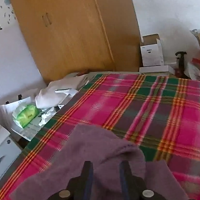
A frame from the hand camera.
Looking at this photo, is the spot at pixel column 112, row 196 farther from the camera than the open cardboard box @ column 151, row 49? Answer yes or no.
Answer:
no
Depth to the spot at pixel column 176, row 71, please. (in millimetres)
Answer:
The depth is 1175 millimetres.
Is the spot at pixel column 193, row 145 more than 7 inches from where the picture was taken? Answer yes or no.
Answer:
yes
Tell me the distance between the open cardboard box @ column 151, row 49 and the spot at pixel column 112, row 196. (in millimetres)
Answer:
Somewhere around 1179 millimetres.
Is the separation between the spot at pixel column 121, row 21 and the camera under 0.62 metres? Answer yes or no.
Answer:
no
